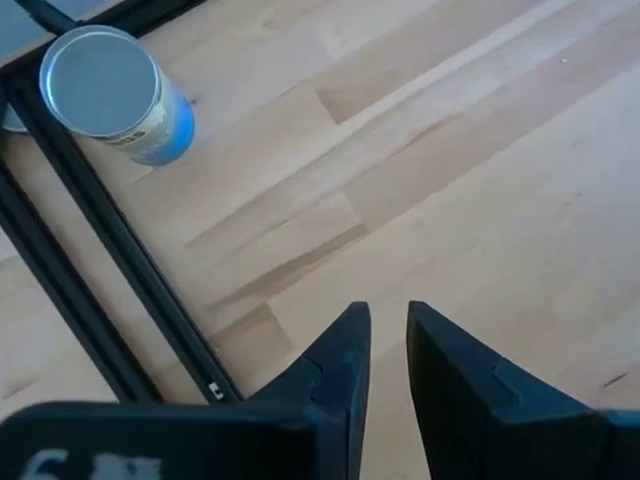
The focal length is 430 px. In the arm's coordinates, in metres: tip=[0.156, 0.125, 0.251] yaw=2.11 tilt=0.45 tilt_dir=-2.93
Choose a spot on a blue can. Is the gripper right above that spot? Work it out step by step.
Blue can: at (115, 91)
Where the gripper would land: (310, 288)
Offset right in the picture ≈ -0.127 m
Offset up in the picture ≈ 0.124 m
Picture right, in the arm's axes = (cos(yaw), sin(yaw)) = (cos(2.11), sin(2.11)) = (-0.513, 0.858)
Picture up, in the arm's axes = (-sin(yaw), cos(yaw)) = (-0.858, -0.513)
Move = offset right × picture right + offset up × picture up = -0.127 × (-0.513, 0.858) + 0.124 × (-0.858, -0.513) = (-0.041, -0.173) m
Goal = tip + move = (0.156, 0.125) + (-0.041, -0.173) = (0.115, -0.048) m
Length of the move = √((-0.041)² + (-0.173)²) = 0.178 m
Lined up (within 0.02 m)? 0.178 ≥ 0.02, so no
